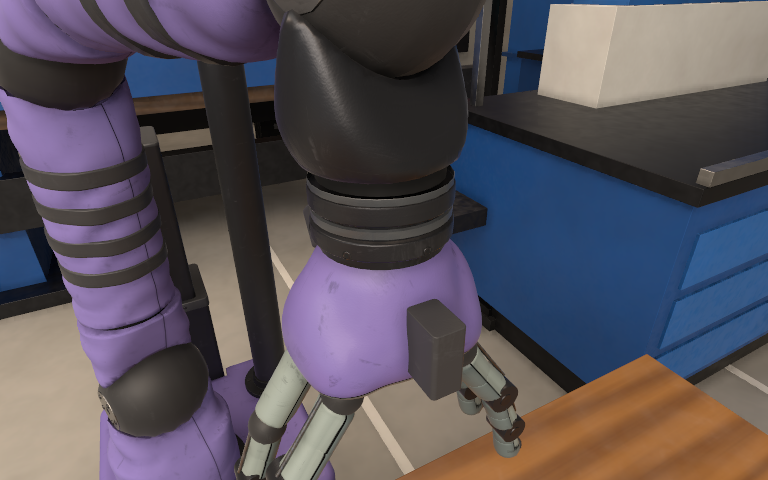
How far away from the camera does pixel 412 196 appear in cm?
16.2

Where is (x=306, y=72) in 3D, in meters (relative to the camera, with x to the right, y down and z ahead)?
(-0.023, -0.049, 0.138)

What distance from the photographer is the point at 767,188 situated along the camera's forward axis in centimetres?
133.8

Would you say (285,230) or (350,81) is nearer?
(350,81)

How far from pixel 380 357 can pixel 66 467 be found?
185.6 cm

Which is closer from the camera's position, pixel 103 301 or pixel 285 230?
pixel 103 301

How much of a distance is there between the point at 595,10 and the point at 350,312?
2024 mm

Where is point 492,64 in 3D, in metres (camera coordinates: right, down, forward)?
(1.465, -2.370, 6.295)

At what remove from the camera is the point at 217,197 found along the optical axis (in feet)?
11.583

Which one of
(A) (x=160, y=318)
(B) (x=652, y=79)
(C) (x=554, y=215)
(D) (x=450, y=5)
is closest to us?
(D) (x=450, y=5)

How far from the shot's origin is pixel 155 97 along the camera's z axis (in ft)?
6.762

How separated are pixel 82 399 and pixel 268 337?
153.8 centimetres

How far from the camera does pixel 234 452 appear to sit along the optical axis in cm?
61.1

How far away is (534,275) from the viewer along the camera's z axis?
1.774m

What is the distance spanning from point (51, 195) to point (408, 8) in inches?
14.68

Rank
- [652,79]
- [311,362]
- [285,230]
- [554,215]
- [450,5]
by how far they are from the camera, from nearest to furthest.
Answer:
1. [450,5]
2. [311,362]
3. [554,215]
4. [652,79]
5. [285,230]

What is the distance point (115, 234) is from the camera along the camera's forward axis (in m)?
0.410

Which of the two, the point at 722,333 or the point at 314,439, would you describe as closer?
the point at 314,439

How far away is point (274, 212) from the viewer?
3.286 m

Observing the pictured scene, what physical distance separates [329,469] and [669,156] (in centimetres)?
128.0

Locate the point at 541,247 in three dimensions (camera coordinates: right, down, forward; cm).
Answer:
(57.6, 2.7, 170.5)

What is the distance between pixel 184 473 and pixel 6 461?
152.5 cm

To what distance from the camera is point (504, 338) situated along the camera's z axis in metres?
2.090
